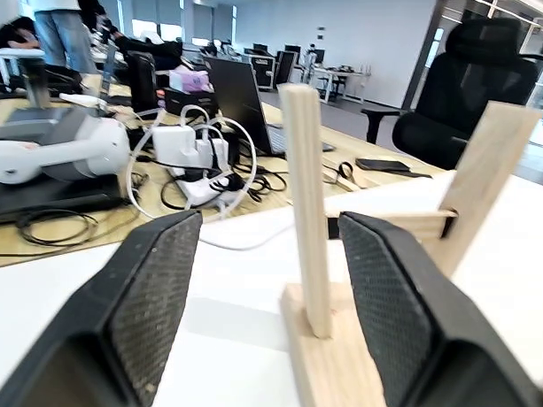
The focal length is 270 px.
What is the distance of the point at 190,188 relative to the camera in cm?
50.7

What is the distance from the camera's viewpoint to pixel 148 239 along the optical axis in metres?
0.07

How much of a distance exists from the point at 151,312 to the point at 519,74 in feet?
5.20

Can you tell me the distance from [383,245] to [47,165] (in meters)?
0.52

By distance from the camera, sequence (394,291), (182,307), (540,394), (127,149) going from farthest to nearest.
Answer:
(127,149) > (182,307) > (394,291) > (540,394)

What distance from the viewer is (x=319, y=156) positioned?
15.1 centimetres

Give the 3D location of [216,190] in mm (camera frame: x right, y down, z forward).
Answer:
(-104, -24, 506)

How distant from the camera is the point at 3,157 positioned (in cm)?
40.8

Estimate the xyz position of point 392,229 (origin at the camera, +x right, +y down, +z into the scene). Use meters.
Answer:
(0.033, 0.007, 0.073)

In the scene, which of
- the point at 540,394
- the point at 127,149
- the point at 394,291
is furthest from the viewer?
the point at 127,149

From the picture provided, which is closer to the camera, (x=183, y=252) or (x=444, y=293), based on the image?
(x=444, y=293)

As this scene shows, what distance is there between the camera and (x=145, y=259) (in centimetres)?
6.2

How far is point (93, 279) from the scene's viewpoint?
0.187ft

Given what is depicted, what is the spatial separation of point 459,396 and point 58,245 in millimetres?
461

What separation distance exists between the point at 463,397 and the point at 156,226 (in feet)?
0.26

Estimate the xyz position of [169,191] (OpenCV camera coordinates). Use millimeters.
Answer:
(-205, -24, 541)

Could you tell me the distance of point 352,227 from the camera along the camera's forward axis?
0.09m

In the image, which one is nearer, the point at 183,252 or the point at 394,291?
the point at 394,291

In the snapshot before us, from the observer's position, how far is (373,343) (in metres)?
0.07

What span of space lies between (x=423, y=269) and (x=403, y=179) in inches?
30.62

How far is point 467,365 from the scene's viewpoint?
49 mm

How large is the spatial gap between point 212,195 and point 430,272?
46.2cm

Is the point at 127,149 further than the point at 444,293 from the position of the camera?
Yes
